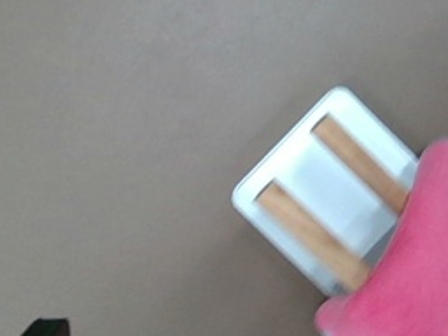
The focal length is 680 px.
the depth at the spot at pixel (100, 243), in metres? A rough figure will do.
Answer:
Around 0.47 metres.
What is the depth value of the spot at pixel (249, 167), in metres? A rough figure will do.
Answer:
Maybe 0.46 metres.
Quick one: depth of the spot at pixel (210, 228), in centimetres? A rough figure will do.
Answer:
47 centimetres, roughly.
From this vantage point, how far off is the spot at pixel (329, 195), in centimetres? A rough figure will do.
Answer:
Its depth is about 45 centimetres.
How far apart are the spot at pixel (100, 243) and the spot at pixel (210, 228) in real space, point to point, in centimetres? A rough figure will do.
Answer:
Around 7 centimetres.
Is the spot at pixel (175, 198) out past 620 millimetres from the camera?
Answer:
No.
